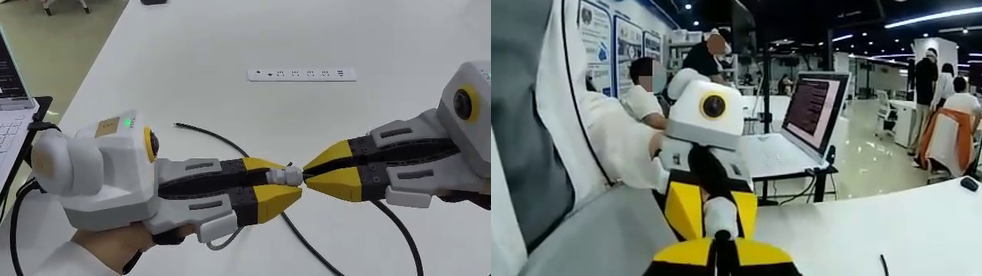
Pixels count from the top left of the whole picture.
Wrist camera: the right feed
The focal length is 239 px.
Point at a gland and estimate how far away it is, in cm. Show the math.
Pixel: (717, 217)
Edge pixels: (704, 218), (737, 218)
Size in the image = 737 - 704 = 33 px
True size ≈ 2.1 cm
Depth = focal length × true size / size in the image = 239 × 2.1 / 33 = 15.2 cm
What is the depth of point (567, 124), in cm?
25.9
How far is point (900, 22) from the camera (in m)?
3.71
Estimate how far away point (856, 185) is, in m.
2.27
